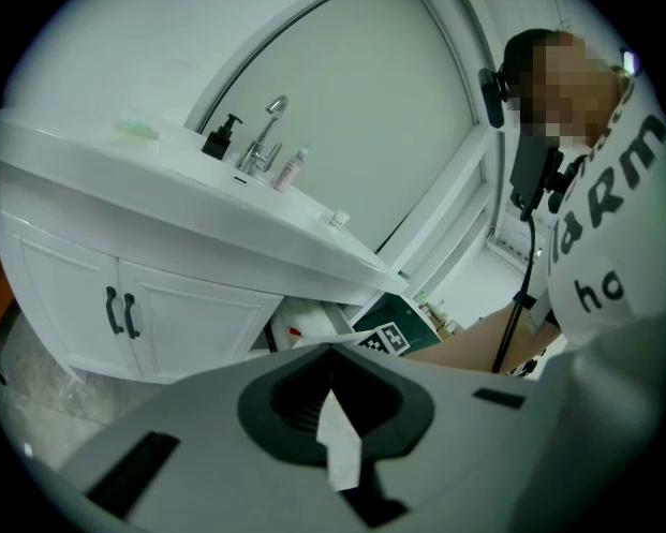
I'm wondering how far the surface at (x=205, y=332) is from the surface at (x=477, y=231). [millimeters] 3652 millimetres
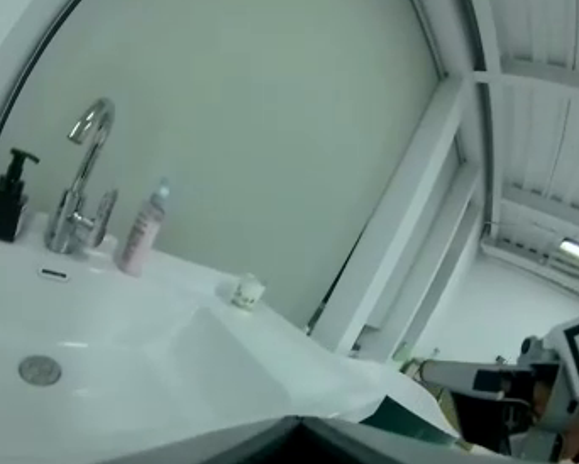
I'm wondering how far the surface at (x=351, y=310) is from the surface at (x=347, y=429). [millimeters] 1410 millimetres
